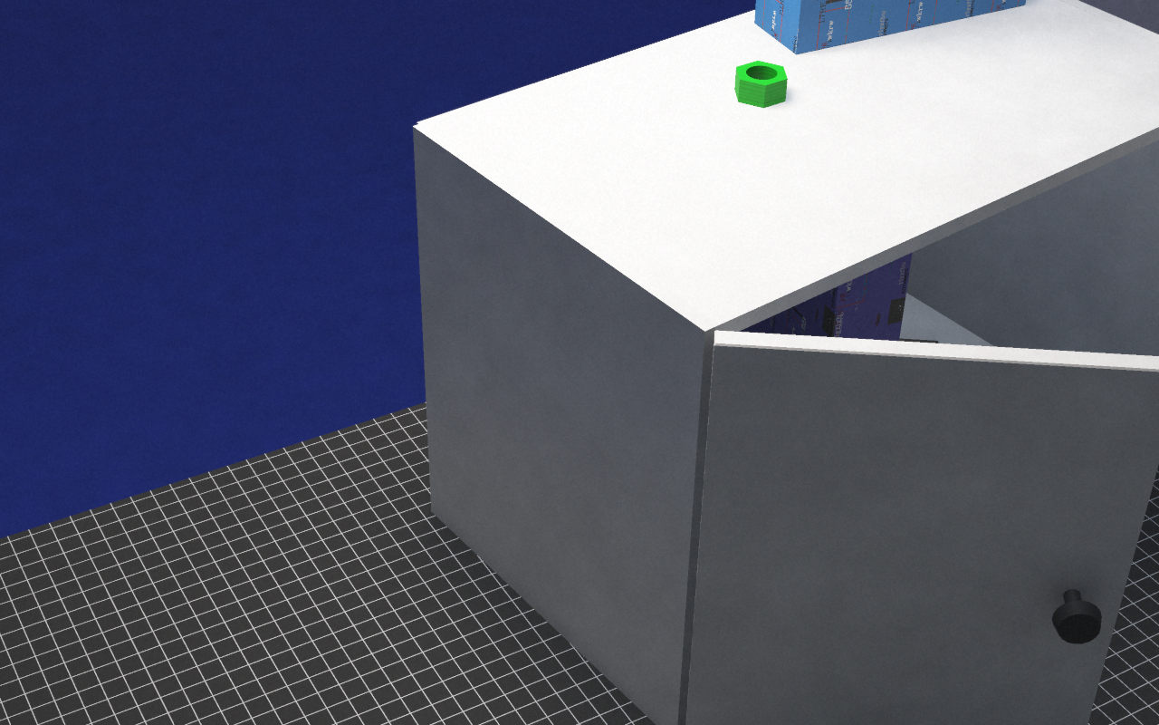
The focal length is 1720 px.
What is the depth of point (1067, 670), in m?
1.05
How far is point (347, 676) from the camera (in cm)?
117.3
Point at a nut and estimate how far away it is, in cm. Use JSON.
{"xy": [761, 83], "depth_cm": 113.8}
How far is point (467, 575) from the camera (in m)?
1.25
